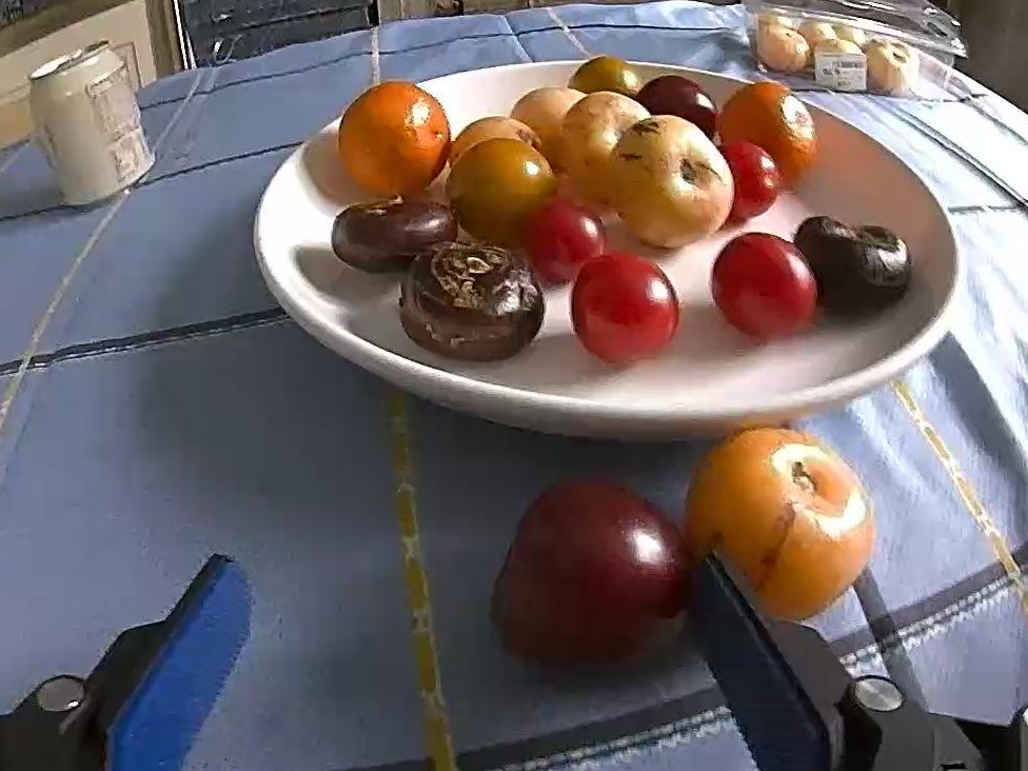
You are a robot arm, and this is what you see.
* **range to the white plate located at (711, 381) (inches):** 6.8
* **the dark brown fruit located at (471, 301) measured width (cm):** 4.0
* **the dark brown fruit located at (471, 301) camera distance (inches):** 6.8
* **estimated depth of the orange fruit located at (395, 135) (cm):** 23.6
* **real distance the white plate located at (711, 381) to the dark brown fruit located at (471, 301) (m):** 0.070
